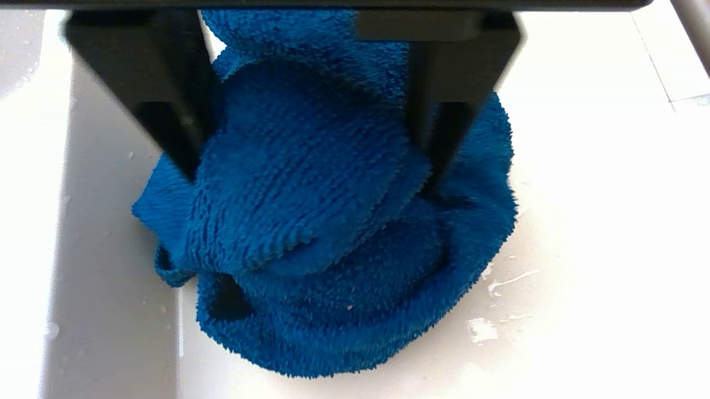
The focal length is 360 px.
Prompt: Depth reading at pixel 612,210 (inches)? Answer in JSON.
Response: {"answer_in": 6.5}

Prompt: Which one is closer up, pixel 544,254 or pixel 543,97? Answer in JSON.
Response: {"answer": "pixel 544,254"}

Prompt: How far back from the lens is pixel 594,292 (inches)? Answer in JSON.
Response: {"answer_in": 6.0}

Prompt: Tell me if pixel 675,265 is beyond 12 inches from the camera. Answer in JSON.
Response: {"answer": false}

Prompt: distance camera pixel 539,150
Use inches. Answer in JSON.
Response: {"answer_in": 7.1}

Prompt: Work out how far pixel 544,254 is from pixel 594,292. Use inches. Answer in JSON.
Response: {"answer_in": 1.0}

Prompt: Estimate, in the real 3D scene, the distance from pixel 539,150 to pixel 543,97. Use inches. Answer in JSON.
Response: {"answer_in": 1.3}

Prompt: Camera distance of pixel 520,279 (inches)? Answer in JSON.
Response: {"answer_in": 6.3}

